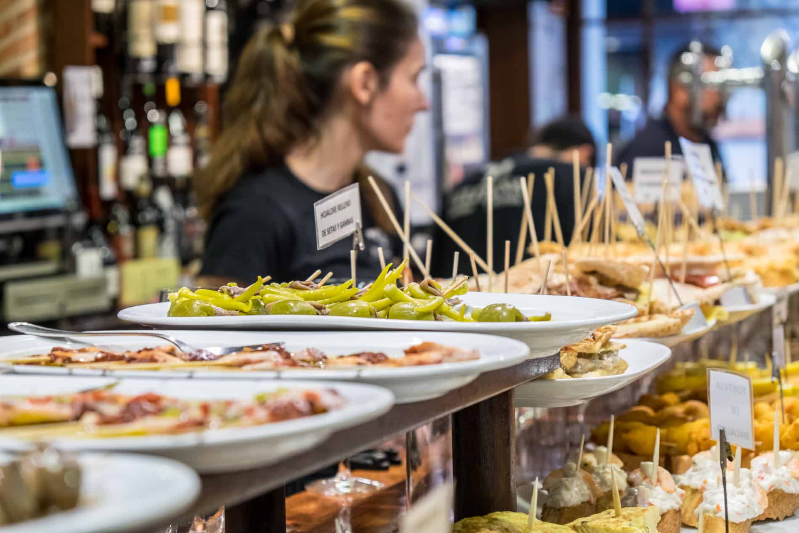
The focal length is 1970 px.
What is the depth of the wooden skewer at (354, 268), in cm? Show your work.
Opposite edges: (354, 249), (353, 286)
True size ≈ 3.0 cm
Apparent size = √((354 − 353)² + (286 − 249)²) = 37 px
Distance from the camera = focal length × true size ÷ apparent size = 1970 × 3.0 ÷ 37 = 159.7 cm
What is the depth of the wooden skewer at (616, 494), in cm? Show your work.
Opposite edges: (613, 467), (618, 516)
True size ≈ 3.9 cm
Apparent size = √((618 − 613)² + (516 − 467)²) = 49 px
Distance from the camera = focal length × true size ÷ apparent size = 1970 × 3.9 ÷ 49 = 156.8 cm
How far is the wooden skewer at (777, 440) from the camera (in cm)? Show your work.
Opposite edges: (776, 404), (775, 467)
True size ≈ 5.4 cm
Apparent size = √((776 − 775)² + (467 − 404)²) = 63 px
Distance from the camera = focal length × true size ÷ apparent size = 1970 × 5.4 ÷ 63 = 168.9 cm
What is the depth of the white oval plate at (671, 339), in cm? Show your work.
Opposite edges: (615, 337), (715, 324)
True size ≈ 8.8 cm
Apparent size = √((715 − 615)² + (337 − 324)²) = 101 px
Distance from the camera = focal length × true size ÷ apparent size = 1970 × 8.8 ÷ 101 = 171.6 cm
